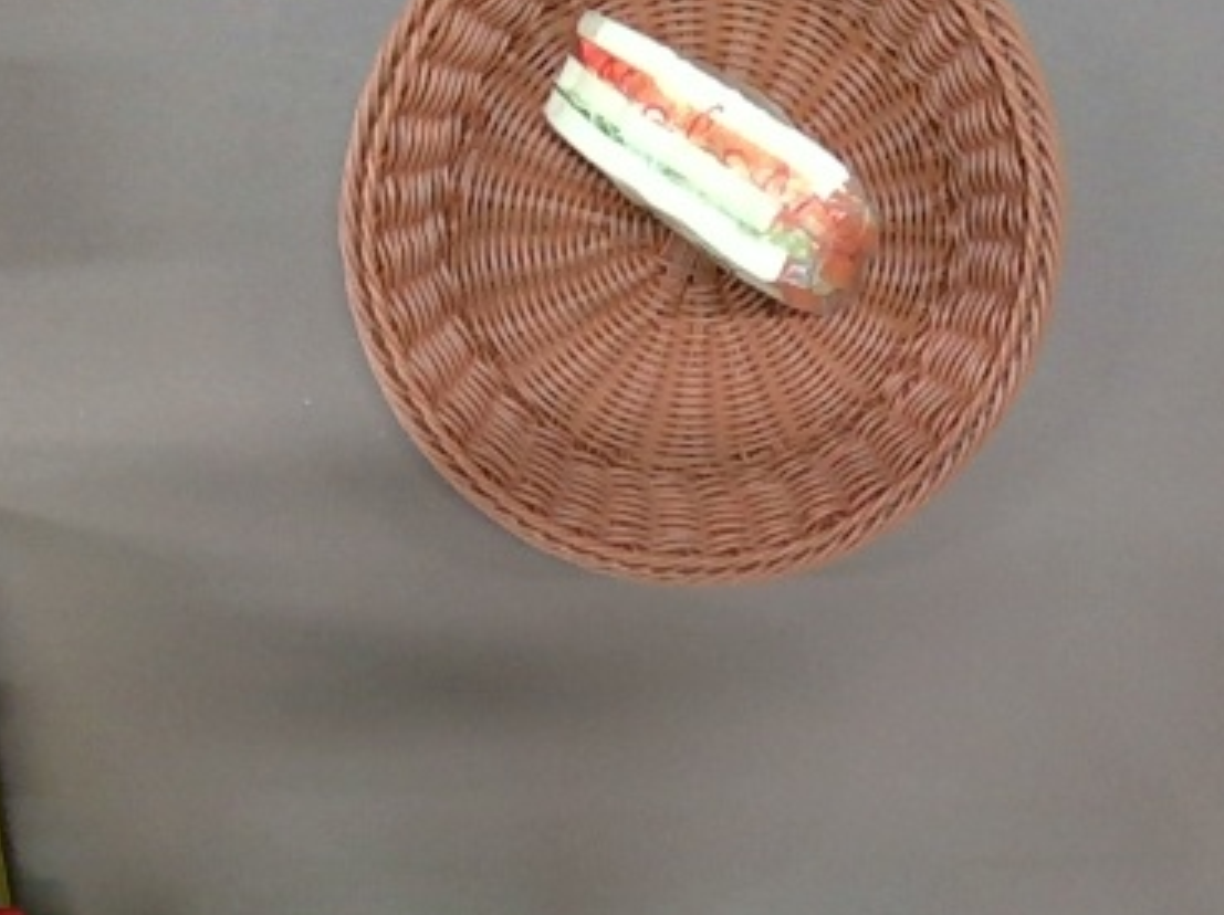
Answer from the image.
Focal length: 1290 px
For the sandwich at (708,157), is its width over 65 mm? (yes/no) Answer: No.
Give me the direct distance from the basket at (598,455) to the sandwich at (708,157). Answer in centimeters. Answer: I get 16.6 cm.
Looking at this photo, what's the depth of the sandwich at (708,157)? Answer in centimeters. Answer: 46.6 cm from the camera.
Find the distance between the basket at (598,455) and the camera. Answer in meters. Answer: Looks like 0.594 m.
